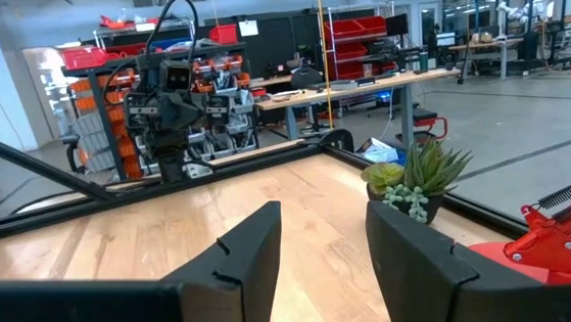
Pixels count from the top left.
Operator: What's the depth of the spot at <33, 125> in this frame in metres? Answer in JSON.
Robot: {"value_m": 4.86}
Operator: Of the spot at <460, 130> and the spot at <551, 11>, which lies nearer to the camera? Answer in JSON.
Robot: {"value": "spot at <460, 130>"}
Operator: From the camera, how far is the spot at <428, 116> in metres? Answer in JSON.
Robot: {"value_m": 3.22}
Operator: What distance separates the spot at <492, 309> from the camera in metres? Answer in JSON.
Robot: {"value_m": 0.05}
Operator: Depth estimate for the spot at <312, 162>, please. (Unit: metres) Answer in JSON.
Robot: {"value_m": 0.77}
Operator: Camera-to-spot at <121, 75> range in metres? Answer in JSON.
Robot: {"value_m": 2.26}
